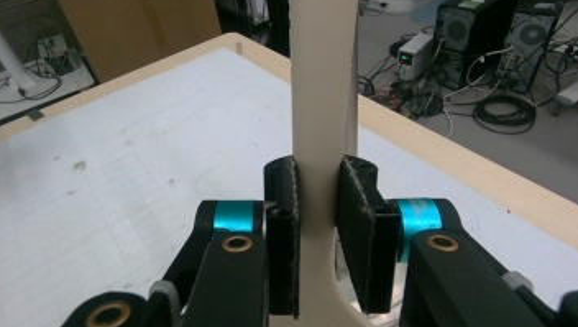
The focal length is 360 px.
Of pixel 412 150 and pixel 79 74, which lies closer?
pixel 412 150

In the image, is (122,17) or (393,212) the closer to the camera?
(393,212)

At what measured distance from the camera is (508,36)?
145.5 cm

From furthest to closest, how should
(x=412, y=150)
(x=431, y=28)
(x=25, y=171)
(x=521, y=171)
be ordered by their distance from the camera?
(x=431, y=28)
(x=521, y=171)
(x=25, y=171)
(x=412, y=150)

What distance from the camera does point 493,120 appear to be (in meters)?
1.428

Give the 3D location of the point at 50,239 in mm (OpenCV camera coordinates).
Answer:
(-277, 88, 402)

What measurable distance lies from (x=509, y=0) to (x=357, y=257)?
1.816m

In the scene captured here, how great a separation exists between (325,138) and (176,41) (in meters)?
2.103

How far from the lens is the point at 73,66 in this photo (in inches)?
81.84

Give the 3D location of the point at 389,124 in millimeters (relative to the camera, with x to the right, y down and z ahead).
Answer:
(138, -54, 494)

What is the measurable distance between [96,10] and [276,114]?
1657 millimetres

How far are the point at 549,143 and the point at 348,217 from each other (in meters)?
1.536

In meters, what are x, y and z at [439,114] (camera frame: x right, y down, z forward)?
(0.629, -0.206, 1.514)

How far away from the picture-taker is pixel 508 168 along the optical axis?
1255mm

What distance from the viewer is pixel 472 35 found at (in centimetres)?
146.3

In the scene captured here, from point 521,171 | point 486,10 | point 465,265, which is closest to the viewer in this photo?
point 465,265

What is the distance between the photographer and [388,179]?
0.408m

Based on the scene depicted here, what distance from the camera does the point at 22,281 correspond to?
1.188 feet

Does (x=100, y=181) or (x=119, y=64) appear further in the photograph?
(x=119, y=64)

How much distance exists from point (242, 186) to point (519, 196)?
11.92 inches

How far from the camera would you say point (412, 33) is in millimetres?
2119

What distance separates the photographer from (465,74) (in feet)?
5.163

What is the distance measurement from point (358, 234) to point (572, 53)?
6.859ft
